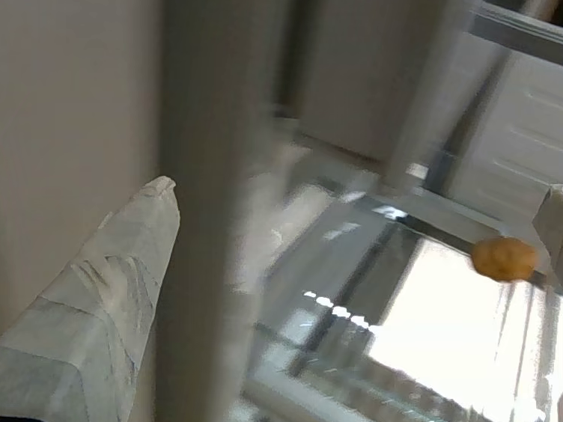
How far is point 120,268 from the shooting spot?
0.098 m

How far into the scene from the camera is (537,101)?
0.577 m

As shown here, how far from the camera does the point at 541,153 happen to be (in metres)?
0.602

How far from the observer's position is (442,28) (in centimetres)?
22.4

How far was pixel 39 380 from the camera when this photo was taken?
0.076 m

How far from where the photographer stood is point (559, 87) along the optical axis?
0.558 metres

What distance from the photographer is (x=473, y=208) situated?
0.687m

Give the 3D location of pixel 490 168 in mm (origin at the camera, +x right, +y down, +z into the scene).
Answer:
(287, -58, 646)

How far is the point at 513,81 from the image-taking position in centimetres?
58.1

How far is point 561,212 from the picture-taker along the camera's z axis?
0.112 meters
